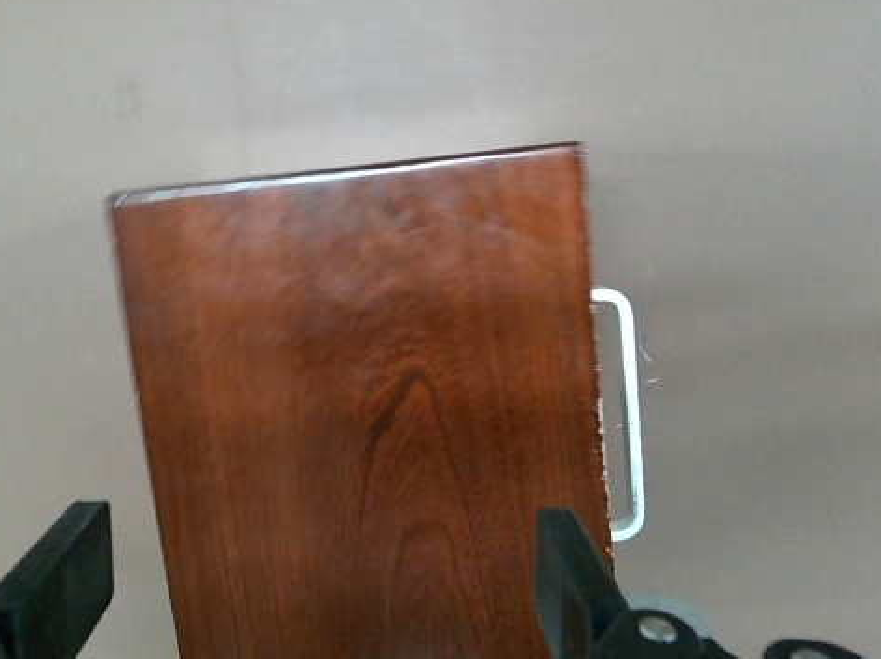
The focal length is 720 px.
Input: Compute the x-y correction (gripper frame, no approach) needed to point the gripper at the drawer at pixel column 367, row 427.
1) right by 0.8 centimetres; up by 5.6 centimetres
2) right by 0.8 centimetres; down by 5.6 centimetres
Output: 2)
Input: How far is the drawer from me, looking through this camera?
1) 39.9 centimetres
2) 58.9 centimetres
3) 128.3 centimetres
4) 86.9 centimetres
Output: 1)
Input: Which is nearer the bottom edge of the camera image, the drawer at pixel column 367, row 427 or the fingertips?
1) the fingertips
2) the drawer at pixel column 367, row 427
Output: 1)
